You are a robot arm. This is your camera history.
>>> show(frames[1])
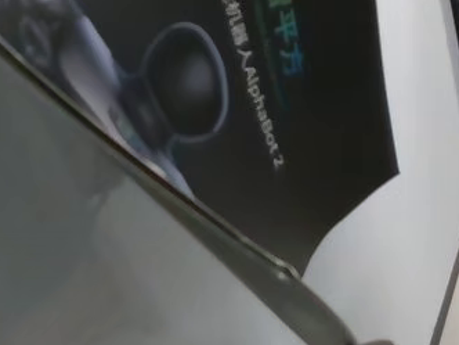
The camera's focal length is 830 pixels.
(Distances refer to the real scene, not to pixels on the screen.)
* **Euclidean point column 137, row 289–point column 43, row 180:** 7.8 centimetres
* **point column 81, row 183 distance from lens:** 35.8 centimetres
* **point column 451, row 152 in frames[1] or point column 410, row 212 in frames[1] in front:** point column 410, row 212 in frames[1]
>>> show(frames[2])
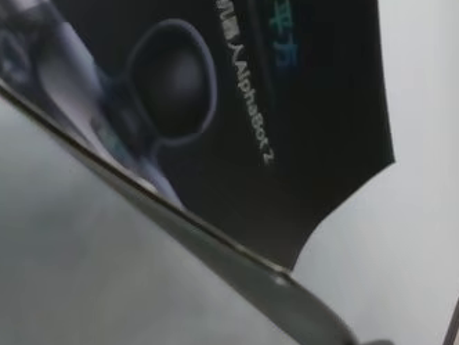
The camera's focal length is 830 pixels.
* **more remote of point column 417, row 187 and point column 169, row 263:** point column 417, row 187
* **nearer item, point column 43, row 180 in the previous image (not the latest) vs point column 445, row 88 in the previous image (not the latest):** point column 43, row 180 in the previous image (not the latest)
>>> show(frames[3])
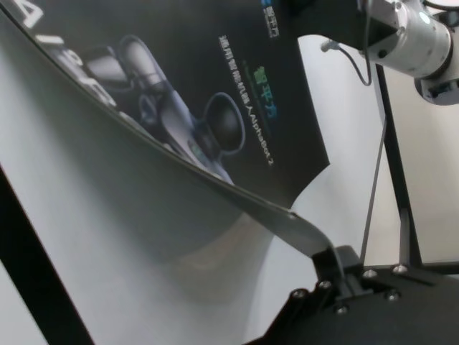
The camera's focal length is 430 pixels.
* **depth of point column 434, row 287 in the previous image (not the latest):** 89.8 centimetres
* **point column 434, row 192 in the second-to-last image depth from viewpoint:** 98.0 centimetres
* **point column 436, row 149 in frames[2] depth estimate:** 103.0 centimetres
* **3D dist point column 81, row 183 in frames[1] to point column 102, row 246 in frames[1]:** 3.0 centimetres
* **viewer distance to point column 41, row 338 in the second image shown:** 36.0 centimetres
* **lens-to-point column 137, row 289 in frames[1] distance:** 38.4 centimetres
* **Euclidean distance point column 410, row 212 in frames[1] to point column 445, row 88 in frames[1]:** 37.6 centimetres
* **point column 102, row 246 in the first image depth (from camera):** 36.5 centimetres
